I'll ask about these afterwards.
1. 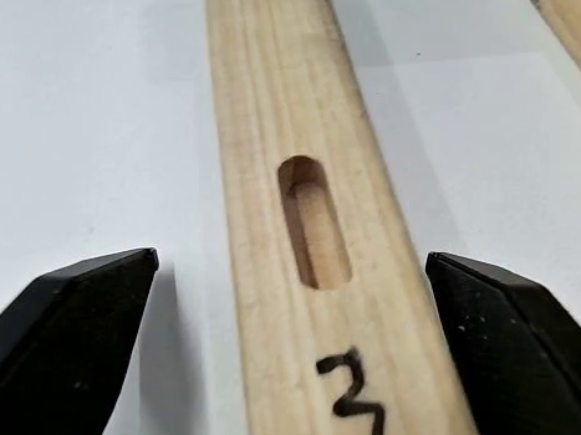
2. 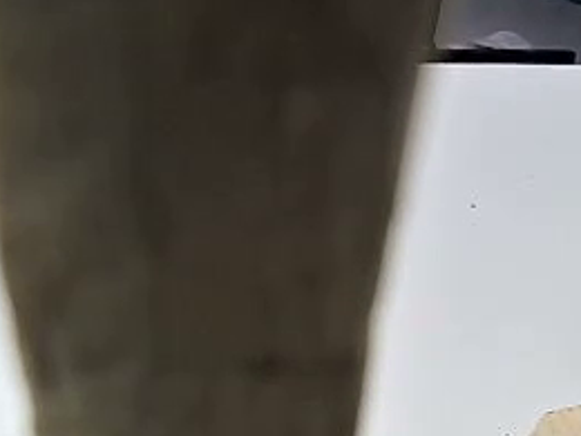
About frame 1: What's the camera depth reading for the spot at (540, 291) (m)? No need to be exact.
about 0.07 metres
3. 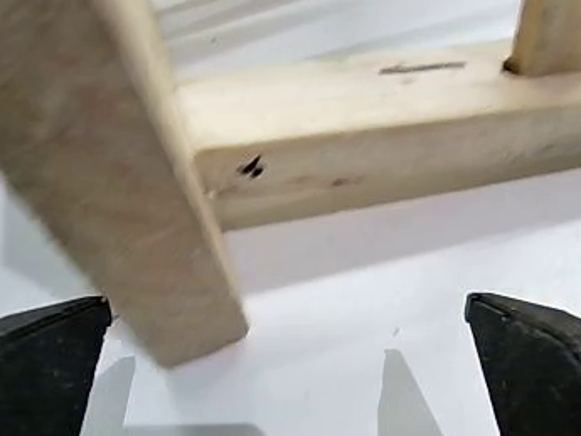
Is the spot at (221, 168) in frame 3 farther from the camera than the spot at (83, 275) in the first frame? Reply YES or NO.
YES
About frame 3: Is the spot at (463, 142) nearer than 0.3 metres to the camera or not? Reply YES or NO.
YES
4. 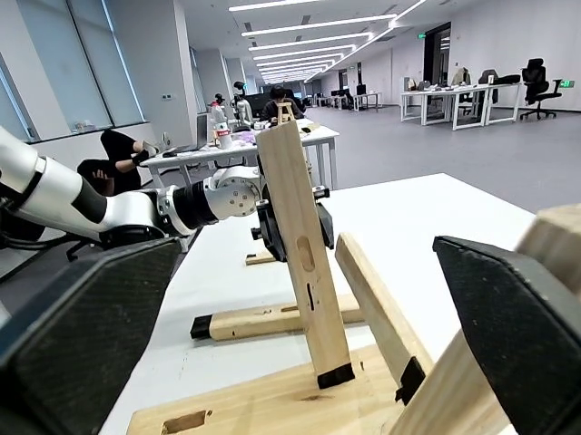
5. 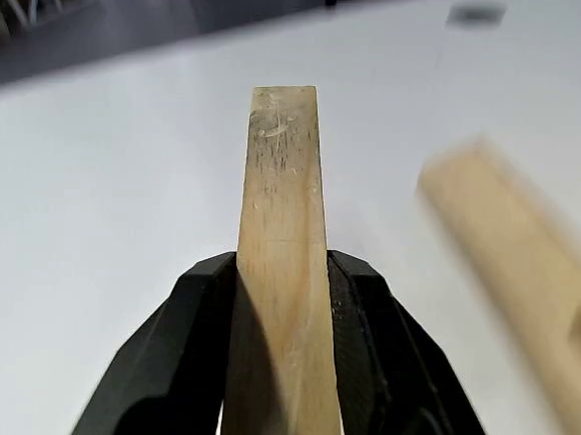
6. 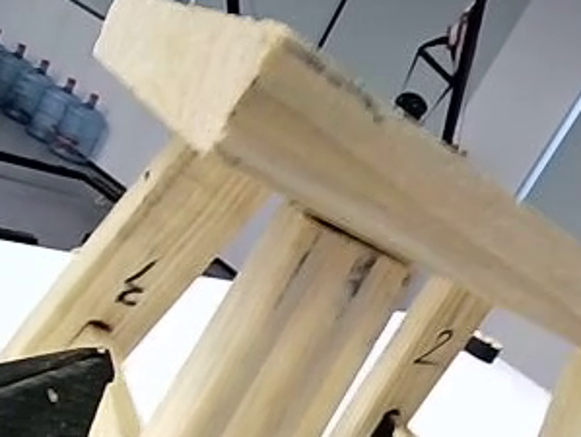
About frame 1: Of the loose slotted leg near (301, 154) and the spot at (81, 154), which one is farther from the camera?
the spot at (81, 154)
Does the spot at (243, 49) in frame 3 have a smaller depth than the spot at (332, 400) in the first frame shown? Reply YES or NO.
NO
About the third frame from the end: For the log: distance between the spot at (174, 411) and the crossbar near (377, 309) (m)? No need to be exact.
about 0.21 metres
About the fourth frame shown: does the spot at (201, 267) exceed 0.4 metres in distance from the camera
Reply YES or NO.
YES
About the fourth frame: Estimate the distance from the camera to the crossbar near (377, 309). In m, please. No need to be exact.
about 0.19 metres
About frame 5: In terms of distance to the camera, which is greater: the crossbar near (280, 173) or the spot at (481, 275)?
the spot at (481, 275)
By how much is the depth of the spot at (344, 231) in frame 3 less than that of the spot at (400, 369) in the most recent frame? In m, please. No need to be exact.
0.19 metres
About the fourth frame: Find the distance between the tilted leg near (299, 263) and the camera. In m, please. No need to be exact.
about 0.24 metres
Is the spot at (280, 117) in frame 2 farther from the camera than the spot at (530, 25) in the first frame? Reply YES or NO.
NO
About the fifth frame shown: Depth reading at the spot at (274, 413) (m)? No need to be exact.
about 0.07 metres
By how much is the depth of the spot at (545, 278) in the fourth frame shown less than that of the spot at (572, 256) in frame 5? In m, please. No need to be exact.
0.05 metres
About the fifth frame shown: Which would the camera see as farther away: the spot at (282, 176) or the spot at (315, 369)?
the spot at (282, 176)
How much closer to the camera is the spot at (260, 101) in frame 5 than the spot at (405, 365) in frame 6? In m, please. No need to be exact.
0.21 metres
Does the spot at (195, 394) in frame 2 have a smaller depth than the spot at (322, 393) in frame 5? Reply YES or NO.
YES
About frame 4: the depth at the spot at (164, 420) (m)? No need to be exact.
about 0.24 metres
